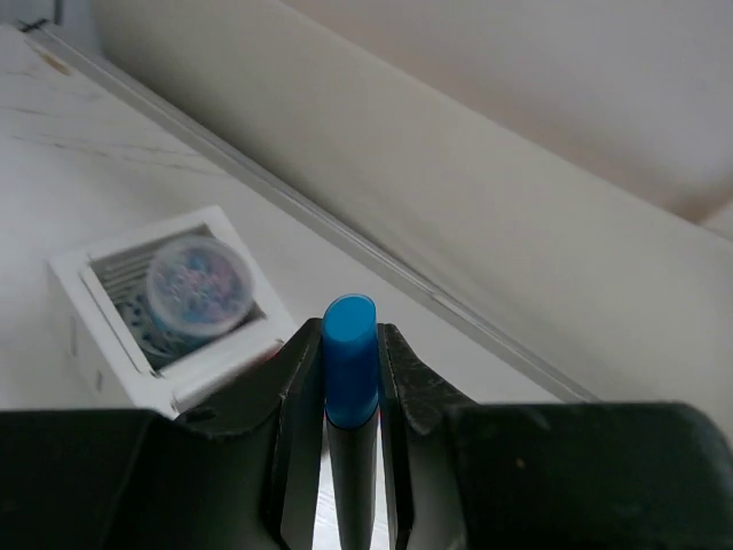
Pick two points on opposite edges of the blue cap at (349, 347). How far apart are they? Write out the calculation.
Real size ≈ 4.0 cm
Opposite edges: (347, 296), (354, 426)
Size in the image = sqrt((354 - 347)^2 + (426 - 296)^2) = 130 px
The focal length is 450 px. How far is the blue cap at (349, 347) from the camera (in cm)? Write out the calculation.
Depth = focal length * real size / size in the image = 450 * 4.0 / 130 = 13.8 cm
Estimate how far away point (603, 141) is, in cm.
36.7
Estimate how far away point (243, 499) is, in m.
0.061
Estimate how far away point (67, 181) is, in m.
0.390
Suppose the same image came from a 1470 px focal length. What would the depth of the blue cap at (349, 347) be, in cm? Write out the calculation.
Depth = focal length * real size / size in the image = 1470 * 4.0 / 130 = 45.2 cm
